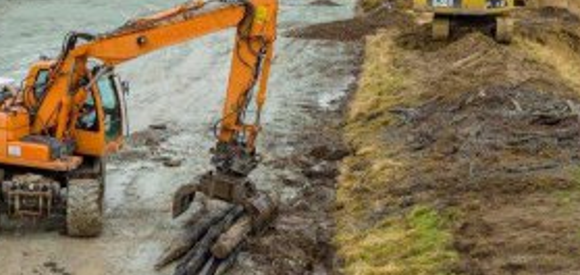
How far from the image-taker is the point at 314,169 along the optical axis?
17.2 metres

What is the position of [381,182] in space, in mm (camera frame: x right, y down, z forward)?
(1377, 694, 15478)

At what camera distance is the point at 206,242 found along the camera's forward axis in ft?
40.4

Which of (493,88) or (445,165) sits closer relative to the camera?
(445,165)

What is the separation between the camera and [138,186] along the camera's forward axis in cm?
1563

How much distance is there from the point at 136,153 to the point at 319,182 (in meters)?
3.54

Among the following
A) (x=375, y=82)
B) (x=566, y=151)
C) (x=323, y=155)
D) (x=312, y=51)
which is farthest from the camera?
(x=312, y=51)

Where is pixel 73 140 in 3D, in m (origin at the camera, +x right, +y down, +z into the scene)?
(-2.95, 0.03, 13.29)

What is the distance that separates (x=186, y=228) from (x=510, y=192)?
4.29 metres

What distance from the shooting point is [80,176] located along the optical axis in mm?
13289

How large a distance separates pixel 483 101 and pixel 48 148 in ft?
29.2

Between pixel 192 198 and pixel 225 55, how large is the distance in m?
16.2

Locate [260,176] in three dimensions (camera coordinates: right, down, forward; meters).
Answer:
(-0.50, 0.65, 16.66)

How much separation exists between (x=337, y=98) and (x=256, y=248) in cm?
1126

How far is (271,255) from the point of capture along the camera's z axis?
41.6ft

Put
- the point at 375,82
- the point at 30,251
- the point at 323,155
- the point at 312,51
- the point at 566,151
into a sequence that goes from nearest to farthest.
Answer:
the point at 30,251
the point at 566,151
the point at 323,155
the point at 375,82
the point at 312,51

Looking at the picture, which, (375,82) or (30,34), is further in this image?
(30,34)

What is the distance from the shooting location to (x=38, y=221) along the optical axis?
44.2ft

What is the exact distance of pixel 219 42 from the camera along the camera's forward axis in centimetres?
3183

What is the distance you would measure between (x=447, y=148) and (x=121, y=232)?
5614mm

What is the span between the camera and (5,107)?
13168 millimetres

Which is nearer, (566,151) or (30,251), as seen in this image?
(30,251)

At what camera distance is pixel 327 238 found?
13702 mm
